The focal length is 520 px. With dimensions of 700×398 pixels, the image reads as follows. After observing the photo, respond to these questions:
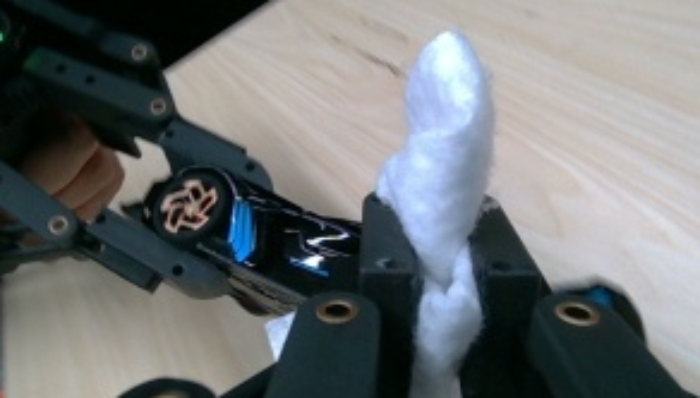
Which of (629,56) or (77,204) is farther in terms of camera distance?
(629,56)

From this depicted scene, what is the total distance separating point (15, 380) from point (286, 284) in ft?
0.700

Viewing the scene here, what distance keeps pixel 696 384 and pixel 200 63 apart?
39.1 centimetres

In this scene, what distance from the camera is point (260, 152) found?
12.22 inches

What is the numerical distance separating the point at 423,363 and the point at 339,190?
18.7 cm

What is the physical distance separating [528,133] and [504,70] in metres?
0.052

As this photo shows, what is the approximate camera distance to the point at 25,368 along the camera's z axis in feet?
0.867

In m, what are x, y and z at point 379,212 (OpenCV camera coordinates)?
(0.005, 0.002, 0.094)

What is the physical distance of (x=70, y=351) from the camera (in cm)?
25.9

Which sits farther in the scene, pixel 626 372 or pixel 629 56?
pixel 629 56

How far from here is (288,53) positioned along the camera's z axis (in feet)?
1.246

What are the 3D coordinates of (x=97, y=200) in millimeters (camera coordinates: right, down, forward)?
(-99, 0, 208)

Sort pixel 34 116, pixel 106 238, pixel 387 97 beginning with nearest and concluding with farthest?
1. pixel 106 238
2. pixel 34 116
3. pixel 387 97

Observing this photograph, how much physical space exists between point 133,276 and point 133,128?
48 mm

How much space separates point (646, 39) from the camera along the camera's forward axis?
0.250 meters

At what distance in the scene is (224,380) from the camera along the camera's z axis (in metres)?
0.214

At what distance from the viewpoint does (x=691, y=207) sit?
0.605 ft

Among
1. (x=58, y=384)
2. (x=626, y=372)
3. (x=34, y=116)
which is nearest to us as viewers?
(x=626, y=372)

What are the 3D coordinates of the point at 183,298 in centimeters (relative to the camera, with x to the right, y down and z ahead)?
(-7.9, 4.7, 25.4)

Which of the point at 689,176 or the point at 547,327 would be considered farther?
the point at 689,176

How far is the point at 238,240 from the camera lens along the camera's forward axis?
0.461 feet

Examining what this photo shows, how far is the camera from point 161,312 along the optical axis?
25.3 cm

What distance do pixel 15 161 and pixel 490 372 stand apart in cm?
17.6
